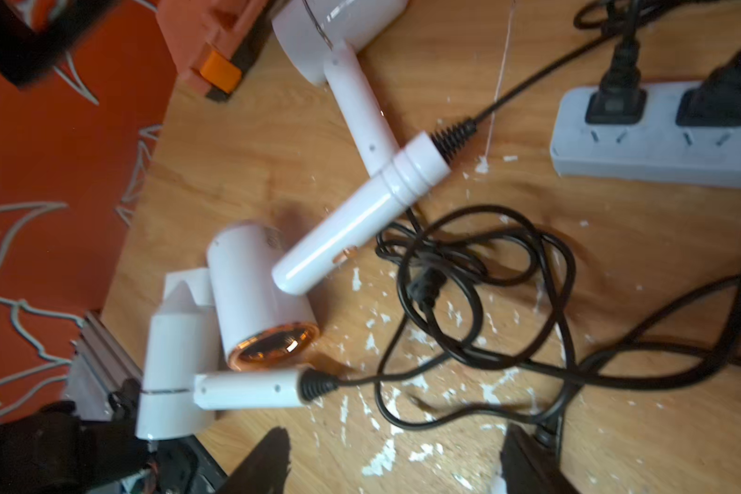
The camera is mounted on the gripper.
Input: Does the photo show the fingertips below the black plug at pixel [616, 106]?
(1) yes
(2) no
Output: (1)
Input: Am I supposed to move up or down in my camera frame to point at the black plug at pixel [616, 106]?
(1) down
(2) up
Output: (2)
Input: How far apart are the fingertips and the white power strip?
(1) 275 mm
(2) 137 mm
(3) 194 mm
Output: (3)
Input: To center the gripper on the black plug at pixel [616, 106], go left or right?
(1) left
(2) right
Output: (2)
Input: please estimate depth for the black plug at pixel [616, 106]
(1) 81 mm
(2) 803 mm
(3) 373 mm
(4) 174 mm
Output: (4)
